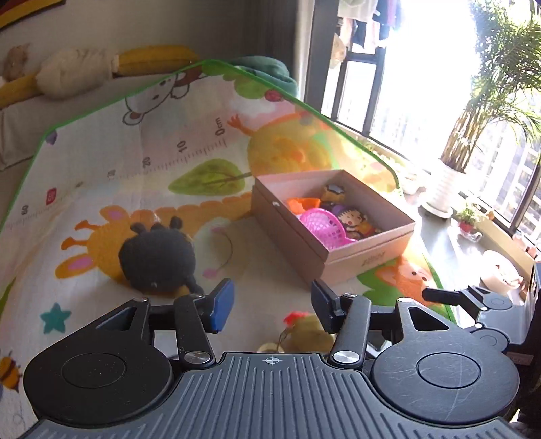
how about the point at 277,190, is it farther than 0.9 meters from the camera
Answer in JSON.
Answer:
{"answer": false}
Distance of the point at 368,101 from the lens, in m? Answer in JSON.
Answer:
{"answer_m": 2.64}
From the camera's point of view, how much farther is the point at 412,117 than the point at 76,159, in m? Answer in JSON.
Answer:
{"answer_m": 1.68}
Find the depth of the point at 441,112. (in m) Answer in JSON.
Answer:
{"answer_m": 1.88}
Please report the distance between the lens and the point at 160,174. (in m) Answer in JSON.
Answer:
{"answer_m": 0.53}
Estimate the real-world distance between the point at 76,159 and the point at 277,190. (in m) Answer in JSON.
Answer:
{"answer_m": 0.58}
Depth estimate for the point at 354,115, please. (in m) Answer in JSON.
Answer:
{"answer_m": 2.93}
